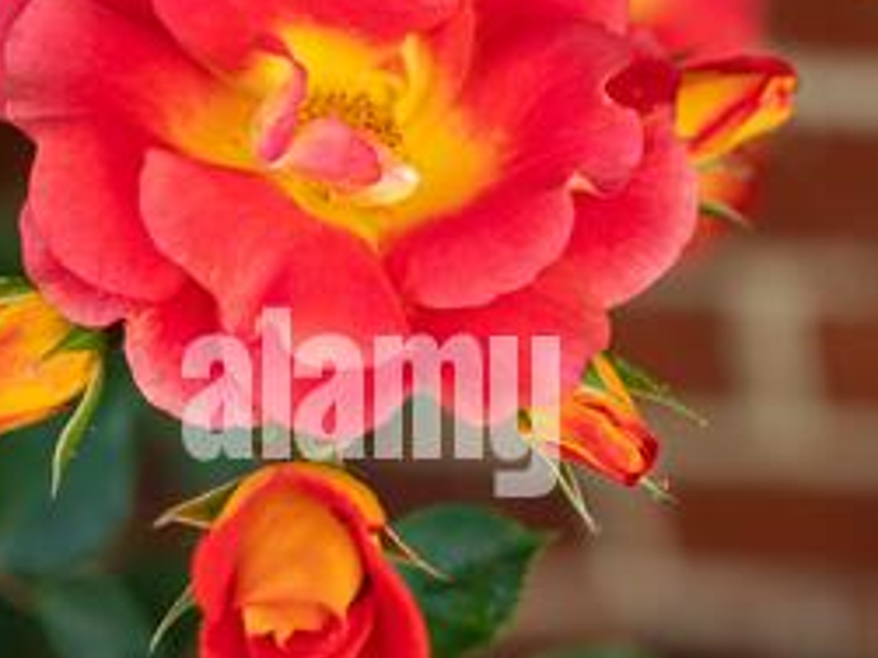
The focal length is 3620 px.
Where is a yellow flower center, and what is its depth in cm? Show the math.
Location: (362, 138)
Edges: (173, 120), (494, 166)
Span in the image = √((494 - 173)² + (166 - 120)²) = 324 px
Actual span ≈ 3.8 cm
Depth = focal length × actual span / span in the image = 3620 × 3.8 / 324 = 42.5 cm
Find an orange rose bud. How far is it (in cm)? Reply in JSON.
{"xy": [306, 607], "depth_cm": 41.8}
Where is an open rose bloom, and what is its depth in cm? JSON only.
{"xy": [337, 117], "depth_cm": 43.2}
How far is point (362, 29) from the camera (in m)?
0.42
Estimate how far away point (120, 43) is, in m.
0.42
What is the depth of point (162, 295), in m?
0.41
